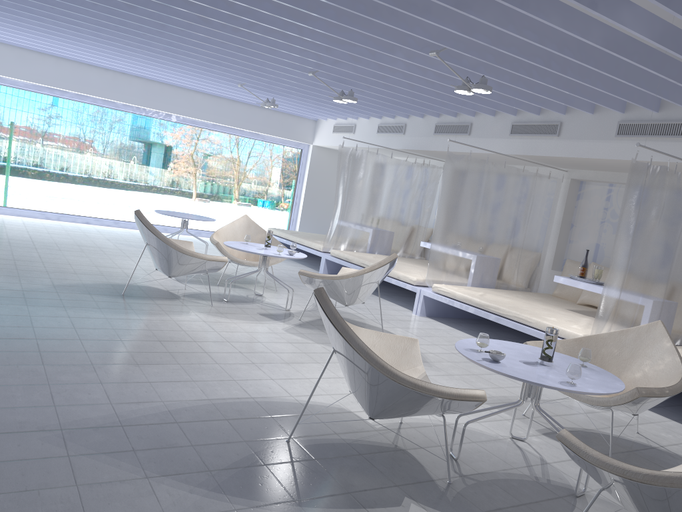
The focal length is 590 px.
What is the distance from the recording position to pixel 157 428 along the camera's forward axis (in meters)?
2.71

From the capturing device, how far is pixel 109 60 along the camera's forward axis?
27.8 feet

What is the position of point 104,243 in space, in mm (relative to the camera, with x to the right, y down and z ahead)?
(-3139, -163, 7831)

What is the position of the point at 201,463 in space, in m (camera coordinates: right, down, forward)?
(-0.58, 0.86, 2.46)

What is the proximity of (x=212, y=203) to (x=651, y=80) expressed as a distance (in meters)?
9.04

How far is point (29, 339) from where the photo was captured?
3604mm

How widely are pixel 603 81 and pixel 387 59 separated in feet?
6.26

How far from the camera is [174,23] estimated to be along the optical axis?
5508mm

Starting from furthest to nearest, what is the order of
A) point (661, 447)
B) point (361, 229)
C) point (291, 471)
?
point (361, 229) → point (661, 447) → point (291, 471)

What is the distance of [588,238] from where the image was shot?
7412 millimetres

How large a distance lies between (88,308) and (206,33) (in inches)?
112

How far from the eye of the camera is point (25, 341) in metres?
3.56

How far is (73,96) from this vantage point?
9088mm

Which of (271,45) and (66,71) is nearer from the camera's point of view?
(271,45)

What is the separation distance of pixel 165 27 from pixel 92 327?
10.6ft

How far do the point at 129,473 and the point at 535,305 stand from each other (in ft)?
15.7

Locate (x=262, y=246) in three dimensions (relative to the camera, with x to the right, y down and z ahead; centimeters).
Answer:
(-79, -10, 599)

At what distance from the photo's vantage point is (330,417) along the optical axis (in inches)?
126

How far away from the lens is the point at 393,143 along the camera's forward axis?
9044 millimetres

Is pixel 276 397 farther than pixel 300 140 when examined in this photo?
No

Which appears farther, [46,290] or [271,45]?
[271,45]

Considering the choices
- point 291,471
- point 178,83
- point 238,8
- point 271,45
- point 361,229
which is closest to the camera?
point 291,471

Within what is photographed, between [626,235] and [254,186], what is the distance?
9028 mm
